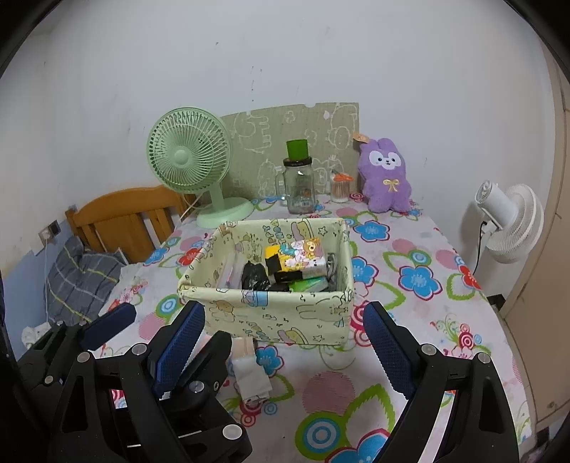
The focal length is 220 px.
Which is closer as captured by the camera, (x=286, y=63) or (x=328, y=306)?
(x=328, y=306)

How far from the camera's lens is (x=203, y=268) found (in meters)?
0.282

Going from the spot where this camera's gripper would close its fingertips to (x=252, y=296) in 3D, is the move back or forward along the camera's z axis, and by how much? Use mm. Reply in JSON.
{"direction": "forward", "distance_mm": 80}

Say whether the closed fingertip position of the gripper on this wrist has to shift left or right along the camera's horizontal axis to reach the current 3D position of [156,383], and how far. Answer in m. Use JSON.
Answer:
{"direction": "left", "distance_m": 0.048}

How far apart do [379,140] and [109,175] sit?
1.050m

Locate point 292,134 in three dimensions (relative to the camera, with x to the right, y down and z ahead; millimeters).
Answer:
(27, -320, 588)

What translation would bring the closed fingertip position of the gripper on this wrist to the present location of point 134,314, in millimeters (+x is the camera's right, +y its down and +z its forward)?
(-123, 21, 14)

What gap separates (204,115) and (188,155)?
0.096 meters

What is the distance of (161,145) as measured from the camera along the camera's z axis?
0.414 metres

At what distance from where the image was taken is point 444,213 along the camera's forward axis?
641 mm

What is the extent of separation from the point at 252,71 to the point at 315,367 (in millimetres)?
706

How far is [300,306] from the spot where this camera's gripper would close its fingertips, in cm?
8.5

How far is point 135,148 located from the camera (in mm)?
632

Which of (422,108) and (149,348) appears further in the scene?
(422,108)

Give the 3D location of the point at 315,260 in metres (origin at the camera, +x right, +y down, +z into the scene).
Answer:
(0.039, 0.019, 0.259)

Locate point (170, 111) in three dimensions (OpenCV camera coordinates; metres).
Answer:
(-0.249, -0.293, 0.372)

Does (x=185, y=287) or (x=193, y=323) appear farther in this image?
(x=185, y=287)

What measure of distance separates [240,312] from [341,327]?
0.113 m

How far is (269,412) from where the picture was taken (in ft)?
0.611

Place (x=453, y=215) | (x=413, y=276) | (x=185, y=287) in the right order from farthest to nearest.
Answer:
(x=453, y=215) → (x=413, y=276) → (x=185, y=287)

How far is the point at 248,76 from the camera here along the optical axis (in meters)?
0.495

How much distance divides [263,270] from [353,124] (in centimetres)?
51.0

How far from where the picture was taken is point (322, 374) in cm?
21.9

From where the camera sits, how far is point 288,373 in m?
0.227

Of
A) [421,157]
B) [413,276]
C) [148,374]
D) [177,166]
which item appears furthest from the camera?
[421,157]

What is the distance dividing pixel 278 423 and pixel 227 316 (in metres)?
0.137

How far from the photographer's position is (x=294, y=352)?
25.0 cm
